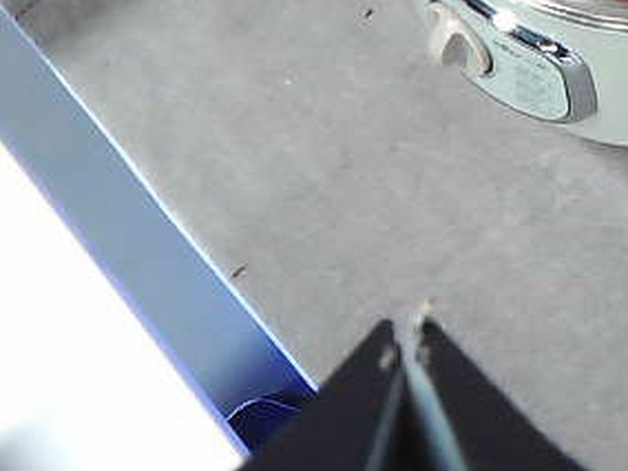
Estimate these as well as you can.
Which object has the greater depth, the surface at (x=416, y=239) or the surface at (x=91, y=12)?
the surface at (x=91, y=12)
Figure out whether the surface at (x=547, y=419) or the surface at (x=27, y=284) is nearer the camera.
the surface at (x=547, y=419)
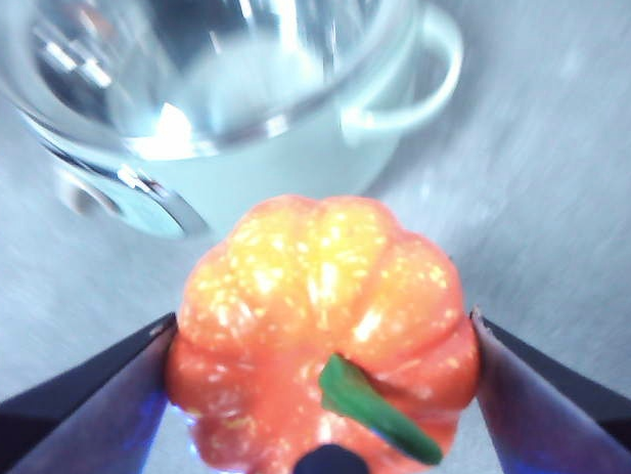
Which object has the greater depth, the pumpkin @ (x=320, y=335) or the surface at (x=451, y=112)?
the surface at (x=451, y=112)
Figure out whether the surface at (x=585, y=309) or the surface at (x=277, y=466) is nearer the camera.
the surface at (x=277, y=466)
